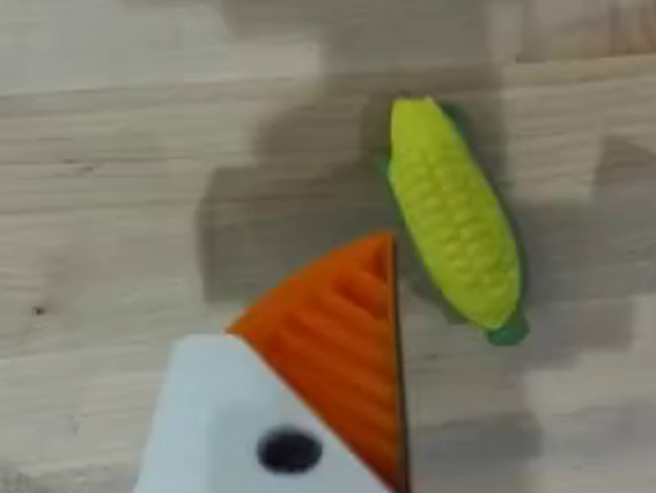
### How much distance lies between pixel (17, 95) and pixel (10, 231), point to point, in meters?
0.034 meters

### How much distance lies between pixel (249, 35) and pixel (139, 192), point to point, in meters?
0.049 meters

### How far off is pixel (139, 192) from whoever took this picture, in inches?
8.7 inches

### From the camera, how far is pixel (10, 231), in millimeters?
219 millimeters

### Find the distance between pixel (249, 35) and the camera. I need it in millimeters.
220 millimeters

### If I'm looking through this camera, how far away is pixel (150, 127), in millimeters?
219 millimeters

